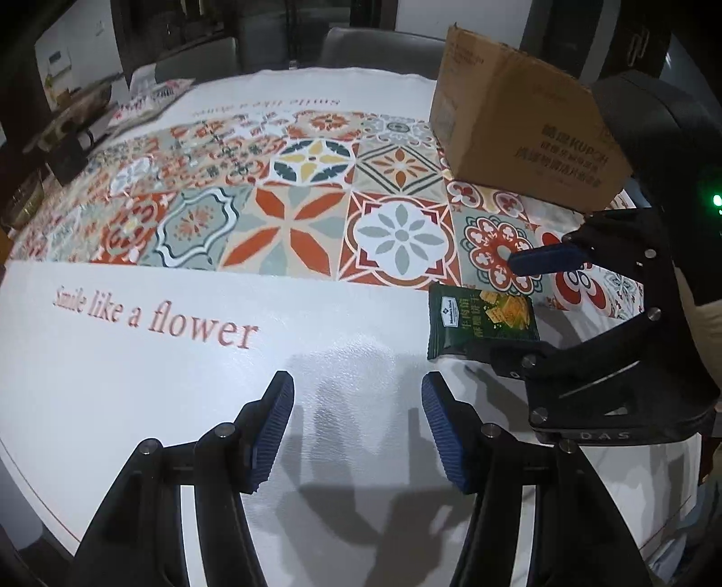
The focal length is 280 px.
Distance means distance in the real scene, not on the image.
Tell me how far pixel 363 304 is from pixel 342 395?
0.061 m

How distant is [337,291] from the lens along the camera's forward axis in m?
0.187

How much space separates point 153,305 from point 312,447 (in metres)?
0.159

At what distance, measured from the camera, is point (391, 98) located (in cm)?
37.0

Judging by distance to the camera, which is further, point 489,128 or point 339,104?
point 339,104

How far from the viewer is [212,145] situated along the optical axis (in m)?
0.281

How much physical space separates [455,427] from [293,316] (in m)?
0.126

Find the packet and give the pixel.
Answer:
[481, 323]

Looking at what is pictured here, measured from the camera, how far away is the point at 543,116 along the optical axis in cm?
16.3

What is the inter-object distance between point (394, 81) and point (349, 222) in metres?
0.460

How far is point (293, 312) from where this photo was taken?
179mm

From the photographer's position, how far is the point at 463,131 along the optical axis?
8.42 inches

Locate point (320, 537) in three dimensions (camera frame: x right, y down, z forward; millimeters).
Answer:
(-21, 130, 115)

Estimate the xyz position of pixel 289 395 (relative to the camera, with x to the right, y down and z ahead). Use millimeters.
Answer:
(-31, 40, 118)

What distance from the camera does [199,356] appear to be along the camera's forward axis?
0.160 meters

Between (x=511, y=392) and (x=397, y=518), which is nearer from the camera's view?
(x=397, y=518)

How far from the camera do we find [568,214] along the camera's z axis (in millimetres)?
258

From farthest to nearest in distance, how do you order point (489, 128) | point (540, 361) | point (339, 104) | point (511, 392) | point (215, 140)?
point (339, 104)
point (215, 140)
point (489, 128)
point (511, 392)
point (540, 361)
